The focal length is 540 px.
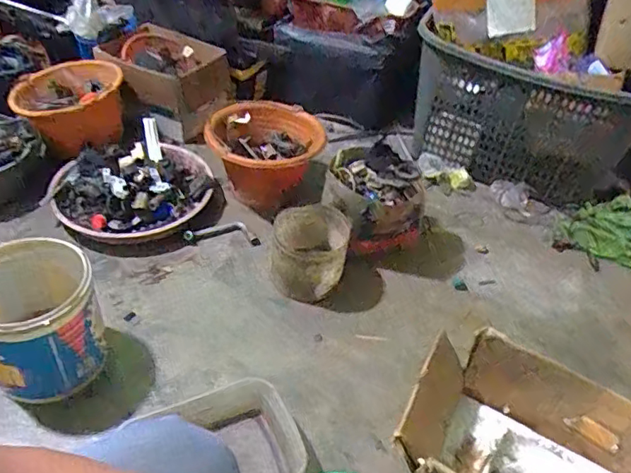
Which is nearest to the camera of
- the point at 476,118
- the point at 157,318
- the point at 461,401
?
the point at 461,401

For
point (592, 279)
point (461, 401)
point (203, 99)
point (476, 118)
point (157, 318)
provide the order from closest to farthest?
point (461, 401) → point (157, 318) → point (592, 279) → point (476, 118) → point (203, 99)

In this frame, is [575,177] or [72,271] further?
[575,177]

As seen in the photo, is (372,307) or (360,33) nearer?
(372,307)

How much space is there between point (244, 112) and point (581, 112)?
28.97 inches

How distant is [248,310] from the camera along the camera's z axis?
3.348 ft

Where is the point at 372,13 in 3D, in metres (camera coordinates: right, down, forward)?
(0.139, -0.553, 1.343)

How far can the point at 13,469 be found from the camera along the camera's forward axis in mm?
268

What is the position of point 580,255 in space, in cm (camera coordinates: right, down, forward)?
(57.9, 4.3, 119.6)

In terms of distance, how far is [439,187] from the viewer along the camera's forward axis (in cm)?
137.0

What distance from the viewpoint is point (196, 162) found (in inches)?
49.03

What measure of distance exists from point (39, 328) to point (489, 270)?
0.847 meters

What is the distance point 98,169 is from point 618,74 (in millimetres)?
1120

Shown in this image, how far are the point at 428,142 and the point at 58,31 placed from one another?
40.28 inches

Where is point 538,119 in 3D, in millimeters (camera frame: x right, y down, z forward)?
(500, -262, 1225)

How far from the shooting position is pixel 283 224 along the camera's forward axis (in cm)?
105.0

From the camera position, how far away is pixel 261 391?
33.47 inches

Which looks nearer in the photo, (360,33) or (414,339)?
(414,339)

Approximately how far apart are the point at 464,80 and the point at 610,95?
299 mm

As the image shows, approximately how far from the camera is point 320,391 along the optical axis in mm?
917

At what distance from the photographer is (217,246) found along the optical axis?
1.137 metres

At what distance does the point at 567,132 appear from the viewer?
3.976ft

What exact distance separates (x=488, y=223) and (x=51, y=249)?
91.5 centimetres
